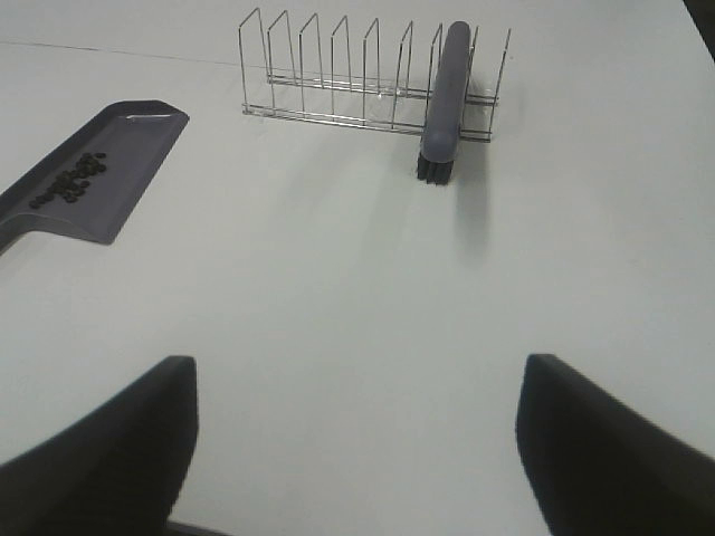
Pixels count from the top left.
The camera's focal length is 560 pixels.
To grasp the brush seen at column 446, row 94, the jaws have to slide right.
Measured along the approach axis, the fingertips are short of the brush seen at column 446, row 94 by 41 centimetres.
